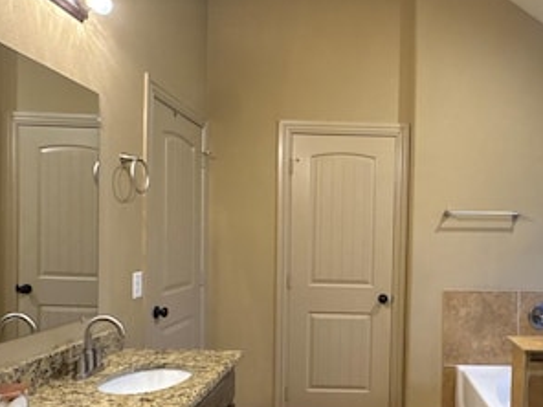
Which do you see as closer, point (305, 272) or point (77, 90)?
point (77, 90)

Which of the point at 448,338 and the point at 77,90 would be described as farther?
the point at 448,338

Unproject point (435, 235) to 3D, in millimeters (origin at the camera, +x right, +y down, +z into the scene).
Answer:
(1127, 224, 3079)

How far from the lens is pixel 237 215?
3.51m

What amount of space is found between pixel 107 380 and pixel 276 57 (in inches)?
95.0

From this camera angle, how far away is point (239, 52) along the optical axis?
11.6 feet

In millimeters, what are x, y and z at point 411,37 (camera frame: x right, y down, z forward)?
(997, -1125, 3305)

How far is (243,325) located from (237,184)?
100 cm

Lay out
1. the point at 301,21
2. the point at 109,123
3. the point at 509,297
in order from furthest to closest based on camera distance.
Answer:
the point at 301,21 → the point at 509,297 → the point at 109,123

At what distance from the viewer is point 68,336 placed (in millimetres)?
1987

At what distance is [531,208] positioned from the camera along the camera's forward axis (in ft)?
9.76

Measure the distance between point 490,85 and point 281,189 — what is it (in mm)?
1587

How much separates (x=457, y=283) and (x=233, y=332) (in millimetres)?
1611

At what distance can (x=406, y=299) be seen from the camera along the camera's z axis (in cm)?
317

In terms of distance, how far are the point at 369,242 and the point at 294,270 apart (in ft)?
1.86

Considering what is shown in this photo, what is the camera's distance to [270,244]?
11.3 ft

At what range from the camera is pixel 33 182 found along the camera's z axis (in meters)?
1.82

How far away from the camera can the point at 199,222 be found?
3.37m

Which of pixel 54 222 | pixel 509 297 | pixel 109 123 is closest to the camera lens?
pixel 54 222

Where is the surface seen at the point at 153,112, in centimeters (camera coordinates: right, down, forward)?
(-56, -44, 273)

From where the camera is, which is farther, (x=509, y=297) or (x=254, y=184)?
(x=254, y=184)

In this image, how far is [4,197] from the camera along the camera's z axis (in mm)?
1674

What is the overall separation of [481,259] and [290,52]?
1.94 m
